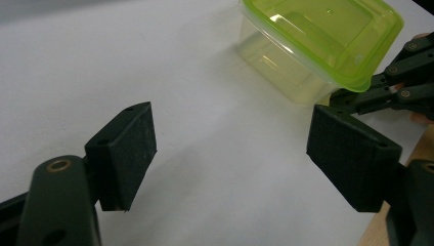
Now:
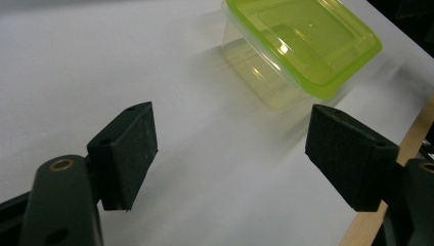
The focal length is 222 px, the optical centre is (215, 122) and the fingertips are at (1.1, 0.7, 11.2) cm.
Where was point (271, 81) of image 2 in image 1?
[293, 75]
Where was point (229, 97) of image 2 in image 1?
[248, 95]
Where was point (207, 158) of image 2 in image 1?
[221, 156]
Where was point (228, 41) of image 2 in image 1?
[245, 38]
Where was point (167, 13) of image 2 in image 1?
[180, 14]
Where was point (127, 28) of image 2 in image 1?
[139, 30]
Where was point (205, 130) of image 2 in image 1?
[220, 129]
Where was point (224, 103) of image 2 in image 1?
[242, 101]
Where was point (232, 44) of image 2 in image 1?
[249, 40]
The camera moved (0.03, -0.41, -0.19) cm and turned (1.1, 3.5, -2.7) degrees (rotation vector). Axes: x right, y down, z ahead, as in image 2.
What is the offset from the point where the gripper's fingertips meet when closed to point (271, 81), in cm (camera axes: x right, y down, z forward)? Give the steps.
In image 1: (293, 75)
Lens distortion: small
With the camera's turn undone = (293, 75) rotated by (-1.1, -3.5, 2.7) degrees = (280, 84)
Shift in x = 280 - 271 = 9 px, too small to triangulate
Estimated depth ~ 19.2 cm
Right of the camera = (x - centre x) * depth / focal length = (271 - 215) * 19.2 / 222 = 4.8 cm
Down from the camera = (y - centre y) * depth / focal length = (81 - 122) * 19.2 / 222 = -3.5 cm
From the fingertips = (right, down, depth) - fingertips = (4.8, -3.5, 19.2) - (1.1, 0.7, 11.2) = (3.7, -4.2, 8.0) cm
Would the fingertips close on that exact spot? no
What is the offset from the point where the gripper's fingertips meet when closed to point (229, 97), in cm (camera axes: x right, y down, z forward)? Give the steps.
In image 1: (248, 95)
Lens distortion: small
With the camera's turn undone = (248, 95) rotated by (-1.1, -3.5, 2.7) degrees = (235, 101)
Shift in x = 235 - 229 = 6 px, too small to triangulate
Estimated depth ~ 18.3 cm
Right of the camera = (x - centre x) * depth / focal length = (229 - 215) * 18.3 / 222 = 1.2 cm
Down from the camera = (y - centre y) * depth / focal length = (97 - 122) * 18.3 / 222 = -2.1 cm
From the fingertips = (right, down, depth) - fingertips = (1.2, -2.1, 18.3) - (1.1, 0.7, 11.2) = (0.1, -2.8, 7.1) cm
Would the fingertips close on that exact spot? no
